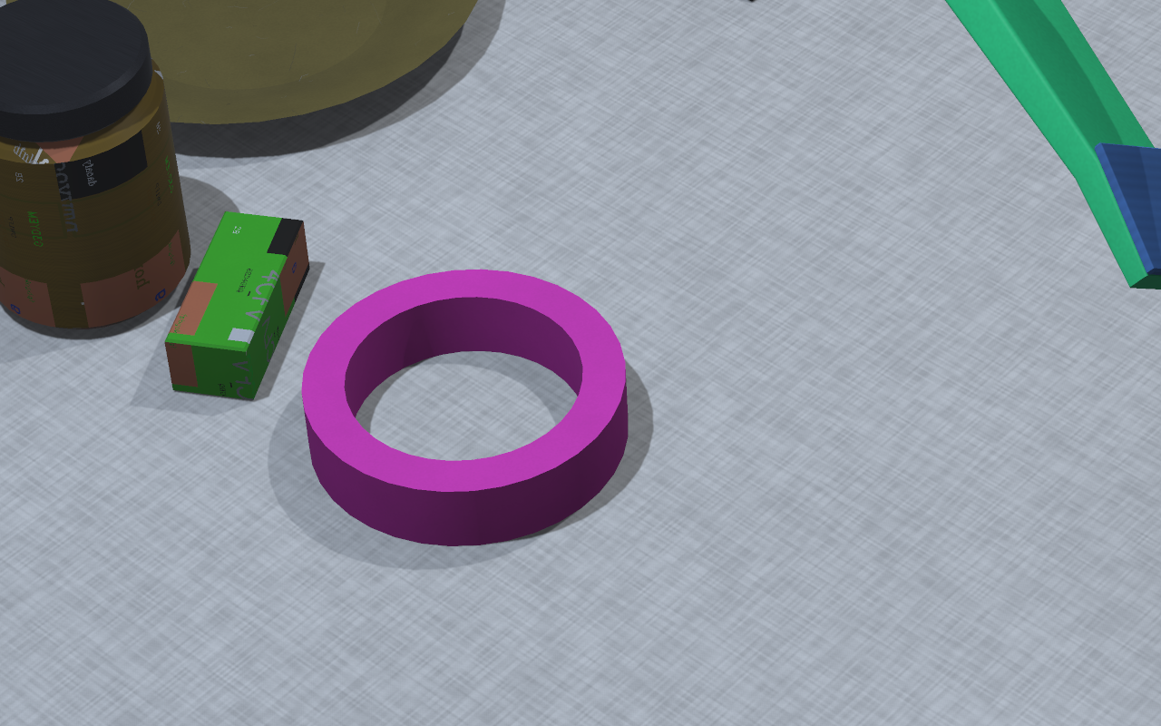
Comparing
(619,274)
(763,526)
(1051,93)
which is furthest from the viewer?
(619,274)

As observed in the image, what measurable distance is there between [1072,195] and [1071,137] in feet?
1.732

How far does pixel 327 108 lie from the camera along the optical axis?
1228 mm

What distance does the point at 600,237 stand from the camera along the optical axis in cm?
117.0

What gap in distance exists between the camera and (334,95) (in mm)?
1206

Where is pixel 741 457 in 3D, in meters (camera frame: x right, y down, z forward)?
(0.051, 0.030, 1.088)

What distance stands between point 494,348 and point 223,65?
0.606 feet

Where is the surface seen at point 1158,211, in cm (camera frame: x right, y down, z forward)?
(11.0, -2.9, 64.8)

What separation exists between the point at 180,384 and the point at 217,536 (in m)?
0.069

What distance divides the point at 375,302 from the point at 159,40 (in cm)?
19.4

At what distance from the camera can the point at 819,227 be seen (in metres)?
1.168

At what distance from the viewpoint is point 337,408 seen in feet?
3.537

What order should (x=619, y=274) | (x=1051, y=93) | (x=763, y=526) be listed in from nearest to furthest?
(x=1051, y=93) → (x=763, y=526) → (x=619, y=274)

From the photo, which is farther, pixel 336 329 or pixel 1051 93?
pixel 336 329

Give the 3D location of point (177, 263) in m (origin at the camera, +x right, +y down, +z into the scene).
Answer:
(-0.135, -0.033, 1.148)

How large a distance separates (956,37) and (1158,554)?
0.265 metres

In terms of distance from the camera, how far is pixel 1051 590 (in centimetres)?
104.0

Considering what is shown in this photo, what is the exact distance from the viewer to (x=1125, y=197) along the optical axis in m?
0.643

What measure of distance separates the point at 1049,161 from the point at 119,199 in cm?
32.3

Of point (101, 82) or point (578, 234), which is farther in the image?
point (578, 234)

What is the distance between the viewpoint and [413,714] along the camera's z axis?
1.015 meters

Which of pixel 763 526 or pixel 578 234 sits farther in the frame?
pixel 578 234

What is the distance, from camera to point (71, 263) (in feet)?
3.673
